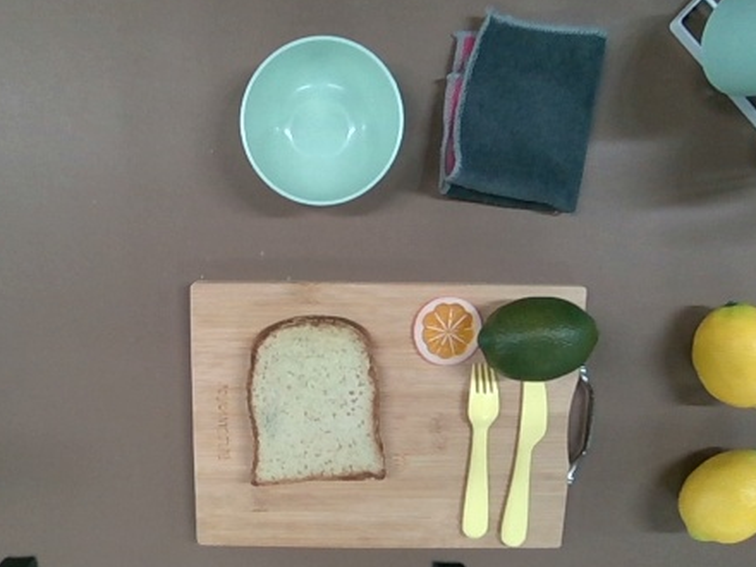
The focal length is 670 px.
**Question:** Identify which is larger in the physical world, the green bowl at pixel column 320, row 102 or the avocado.
A: the green bowl
B: the avocado
**Answer:** A

**Question:** Ignoring horizontal offset, is the green bowl at pixel column 320, row 102 down or up from the cutting board at pixel column 408, row 509 in the frame?
A: up
B: down
**Answer:** A

**Question:** Horizontal centring check: should the avocado move left or right, with the camera held still?
A: left
B: right
**Answer:** A

**Question:** Compared to the green bowl at pixel column 320, row 102, is the orange slice more to the left or to the right in this photo?
A: left
B: right
**Answer:** B

**Question:** Would a person carrying the avocado over to the cutting board at pixel column 408, row 509 have to move it toward the right or the left side of the photo?
A: left
B: right
**Answer:** A

**Question:** When the avocado is moved to the green bowl at pixel column 320, row 102, is the motion up or down in the image?
A: down
B: up
**Answer:** B

